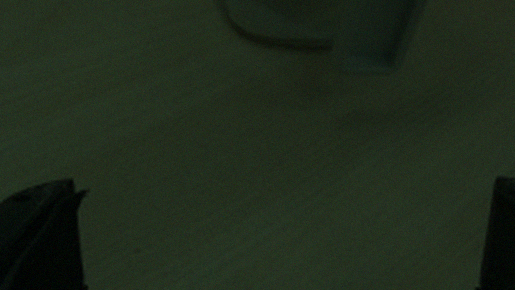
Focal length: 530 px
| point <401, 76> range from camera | 0.205 m |
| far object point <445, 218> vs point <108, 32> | point <108, 32> |
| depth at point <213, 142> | 0.167 m |
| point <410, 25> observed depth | 0.157 m |
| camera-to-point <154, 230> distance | 0.142 m |
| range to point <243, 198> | 0.154 m |
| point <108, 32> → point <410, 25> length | 0.106 m |
